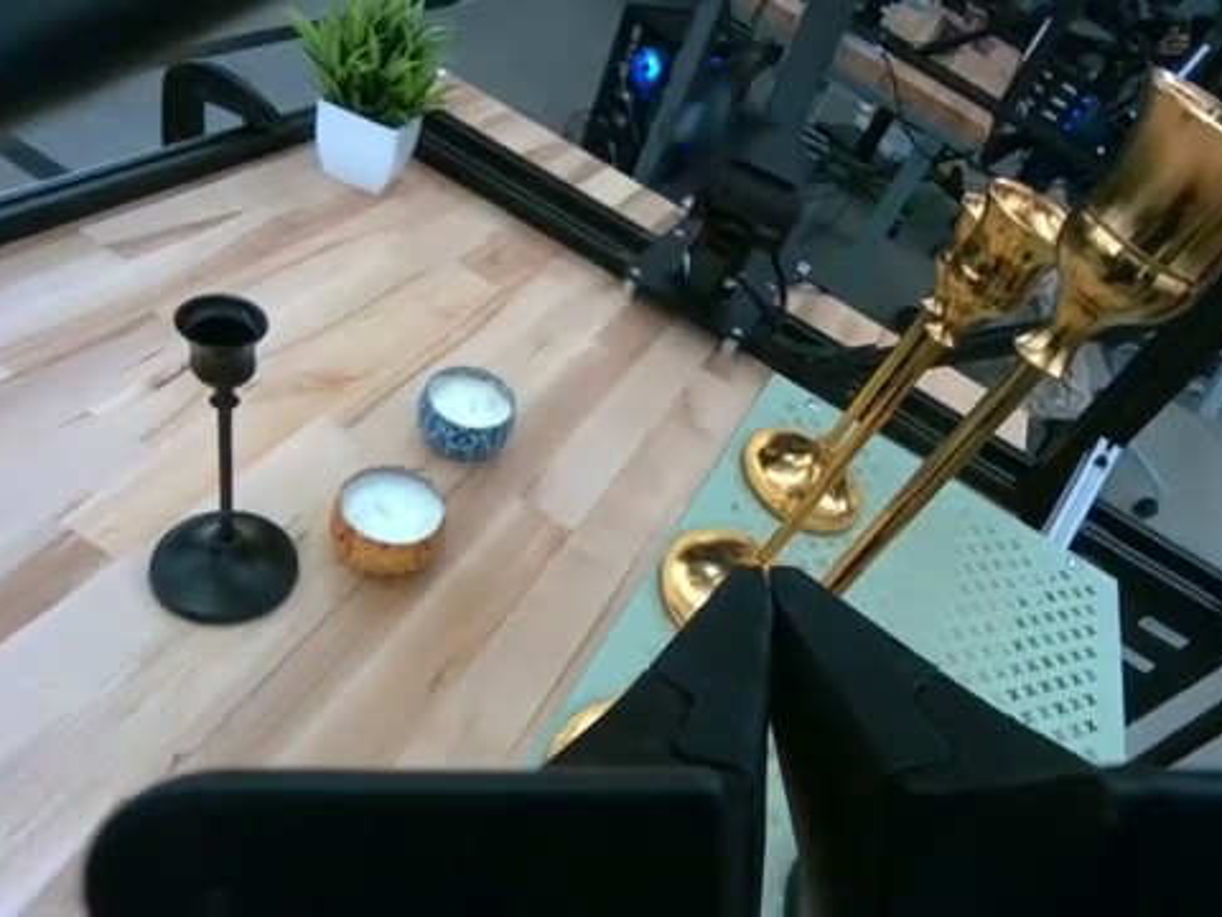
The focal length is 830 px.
the candle at (388, 508) width	5.7 centimeters
the small blue tealight cup grasp width	6.5 centimeters
